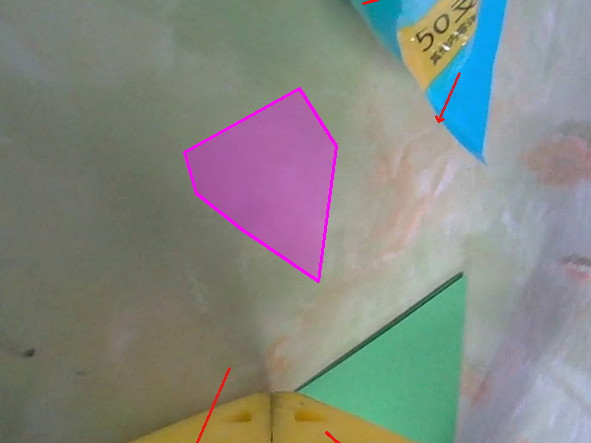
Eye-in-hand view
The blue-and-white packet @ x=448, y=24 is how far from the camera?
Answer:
7.9 cm
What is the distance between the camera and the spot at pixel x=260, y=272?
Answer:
8.5 cm
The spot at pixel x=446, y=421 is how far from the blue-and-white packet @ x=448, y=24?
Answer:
13.4 cm
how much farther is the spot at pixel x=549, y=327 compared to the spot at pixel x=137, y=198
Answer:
16.4 cm
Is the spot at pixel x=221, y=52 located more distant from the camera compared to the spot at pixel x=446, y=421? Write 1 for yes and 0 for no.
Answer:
0
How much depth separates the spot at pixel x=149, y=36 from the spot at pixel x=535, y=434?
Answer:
19.2 cm
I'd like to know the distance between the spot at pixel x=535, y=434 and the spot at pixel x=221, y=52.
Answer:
26.9 cm
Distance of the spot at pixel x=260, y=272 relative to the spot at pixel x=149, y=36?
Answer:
4.3 cm
